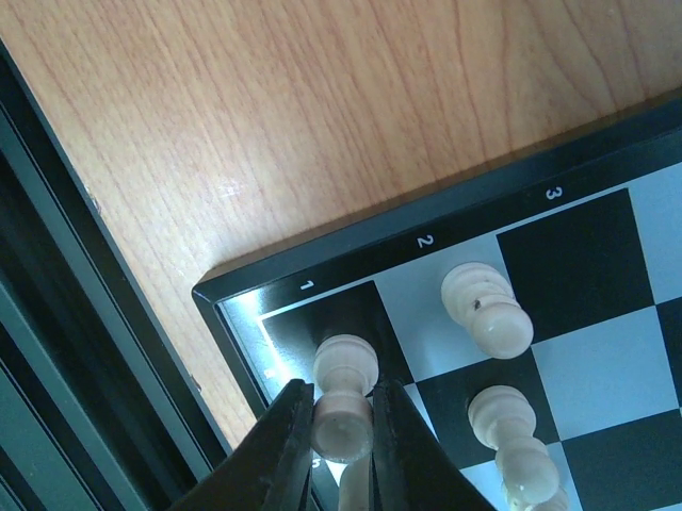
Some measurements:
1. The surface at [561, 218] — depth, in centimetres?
About 9.8 cm.
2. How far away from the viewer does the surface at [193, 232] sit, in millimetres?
Somewhere near 121 mm.
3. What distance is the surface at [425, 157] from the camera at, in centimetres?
11.2 cm from the camera.
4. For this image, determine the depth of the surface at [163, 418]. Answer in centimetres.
It's about 16.7 cm away.
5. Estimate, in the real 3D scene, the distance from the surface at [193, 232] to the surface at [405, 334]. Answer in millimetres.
About 67 mm, straight-line.
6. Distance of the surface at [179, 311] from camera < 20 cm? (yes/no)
Yes
